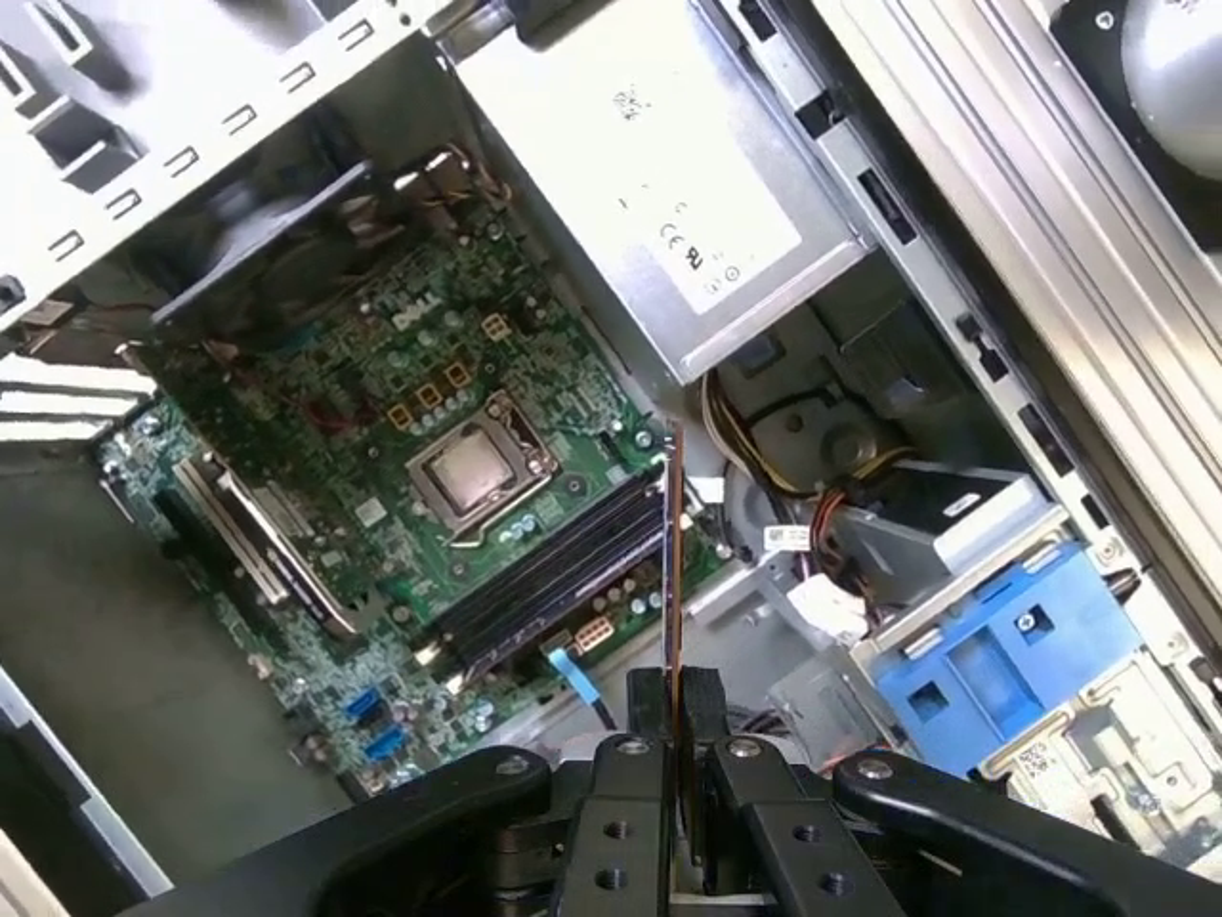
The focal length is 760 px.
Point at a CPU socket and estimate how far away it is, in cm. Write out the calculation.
Location: (489, 463)
Opposite edges: (431, 510), (533, 430)
Apparent span = sqrt((533 - 431)**2 + (510 - 430)**2) = 130 px
Physical span ~ 6.7 cm
Distance from the camera = focal length * physical span / apparent span = 760 * 6.7 / 130 = 39.2 cm
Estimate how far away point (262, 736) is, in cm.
37.2
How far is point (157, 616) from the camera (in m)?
0.362
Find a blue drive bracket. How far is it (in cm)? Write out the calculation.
Location: (1041, 629)
Opposite edges: (905, 728), (1105, 589)
Apparent span = sqrt((1105 - 905)**2 + (728 - 589)**2) = 244 px
Physical span ~ 8.1 cm
Distance from the camera = focal length * physical span / apparent span = 760 * 8.1 / 244 = 25.2 cm
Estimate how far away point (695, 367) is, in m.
0.252
